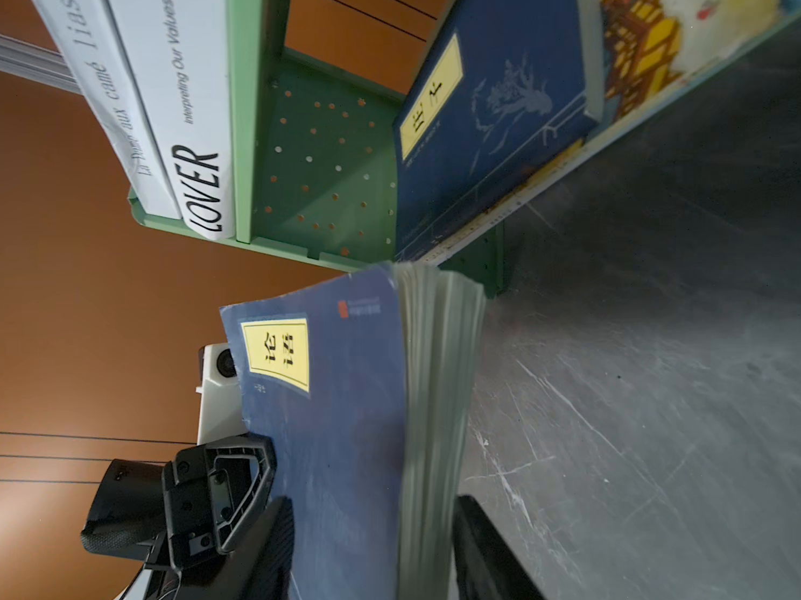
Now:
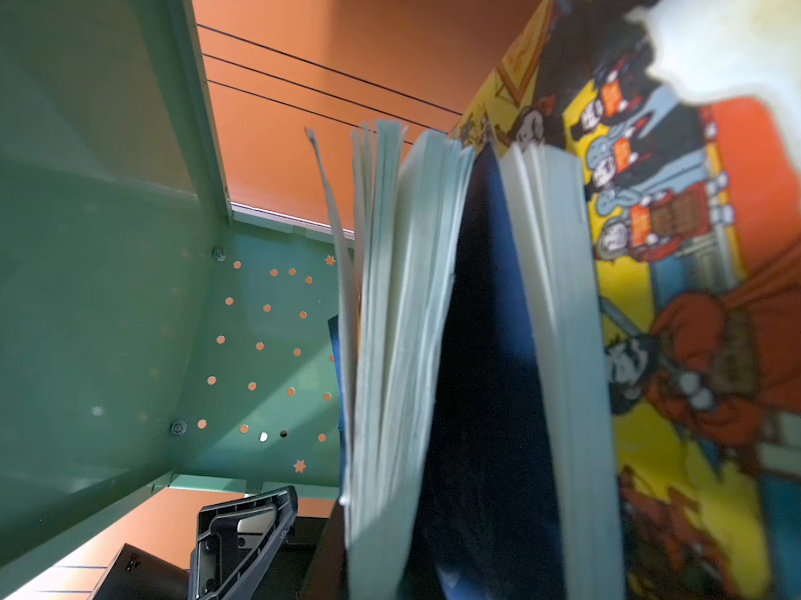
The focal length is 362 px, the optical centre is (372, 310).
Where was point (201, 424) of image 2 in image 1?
[267, 209]
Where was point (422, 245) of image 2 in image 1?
out of view
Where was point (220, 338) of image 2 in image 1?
[278, 148]
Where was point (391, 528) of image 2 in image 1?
moved
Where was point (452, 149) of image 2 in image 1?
out of view
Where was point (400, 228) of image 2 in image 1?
out of view
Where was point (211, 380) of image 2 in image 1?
[273, 178]
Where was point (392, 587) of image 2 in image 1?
moved
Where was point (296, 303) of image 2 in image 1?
[337, 130]
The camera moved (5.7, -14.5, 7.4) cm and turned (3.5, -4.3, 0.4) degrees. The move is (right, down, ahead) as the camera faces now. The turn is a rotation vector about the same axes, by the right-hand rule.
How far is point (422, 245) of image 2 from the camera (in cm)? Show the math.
Match in image 1: out of view, so can't triangulate
Estimated depth ≈ 7.9 cm
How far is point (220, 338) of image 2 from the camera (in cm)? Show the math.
Match in image 1: (278, 148)
Lens distortion: small, but non-square pixels can throw off triangulation
Estimated depth ≈ 29.0 cm
